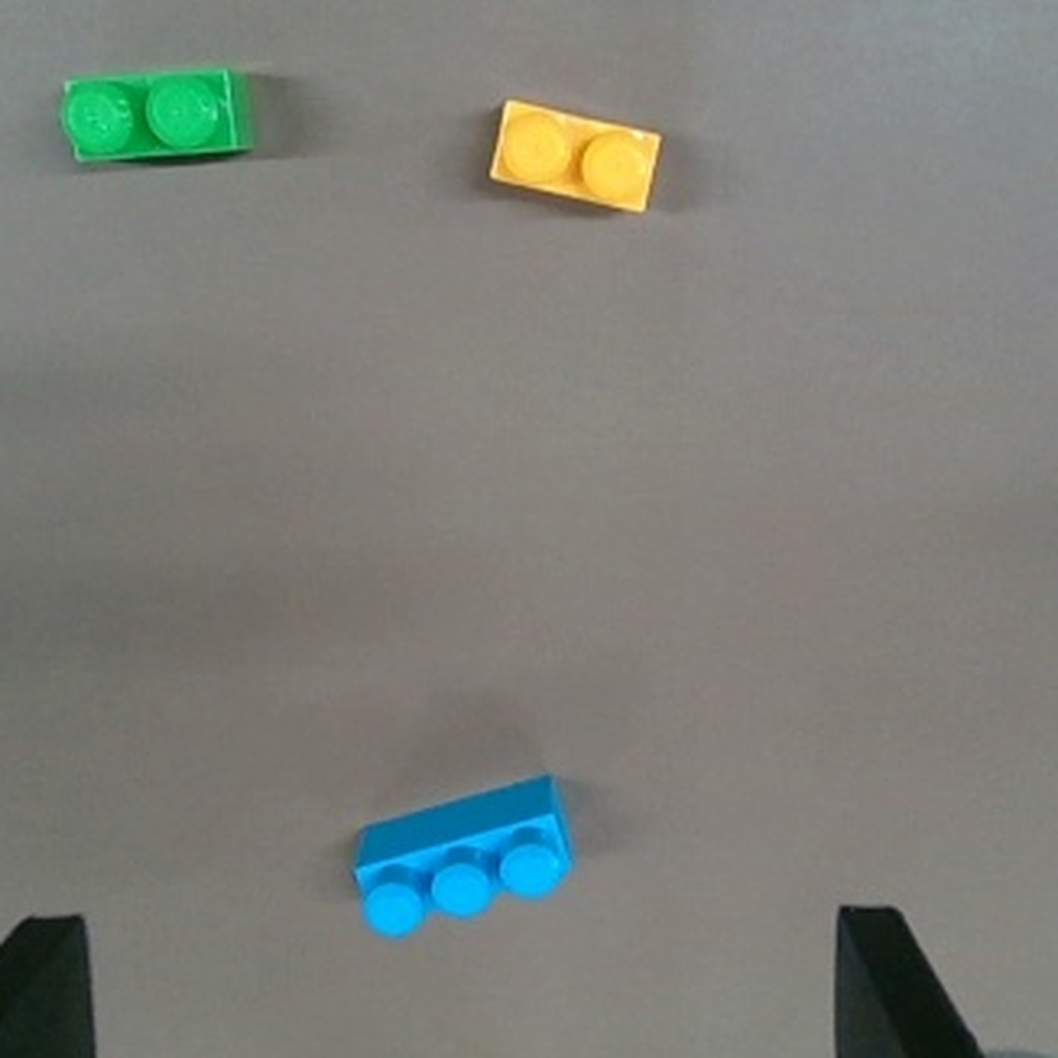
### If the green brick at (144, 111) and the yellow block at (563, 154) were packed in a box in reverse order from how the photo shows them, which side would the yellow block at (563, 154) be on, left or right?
left

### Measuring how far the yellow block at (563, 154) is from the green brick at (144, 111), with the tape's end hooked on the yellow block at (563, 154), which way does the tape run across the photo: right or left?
left

